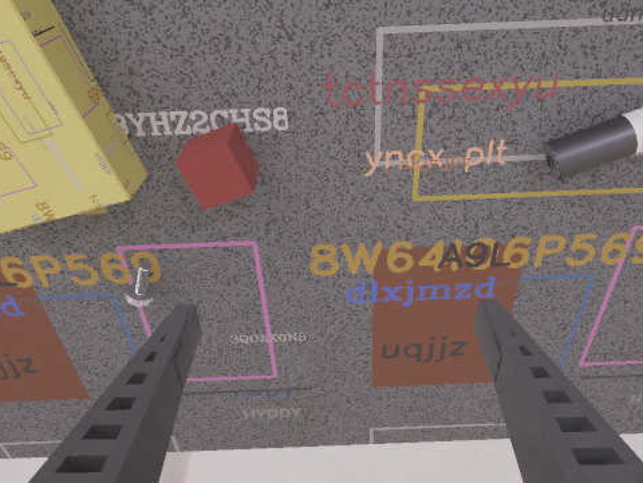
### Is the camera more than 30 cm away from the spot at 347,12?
nope

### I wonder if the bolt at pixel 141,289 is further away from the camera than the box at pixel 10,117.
yep

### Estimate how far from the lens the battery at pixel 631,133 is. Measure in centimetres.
approx. 20.0 cm

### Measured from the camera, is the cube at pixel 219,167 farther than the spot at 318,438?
nope

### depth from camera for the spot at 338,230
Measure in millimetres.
approx. 249 mm

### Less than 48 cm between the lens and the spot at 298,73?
yep

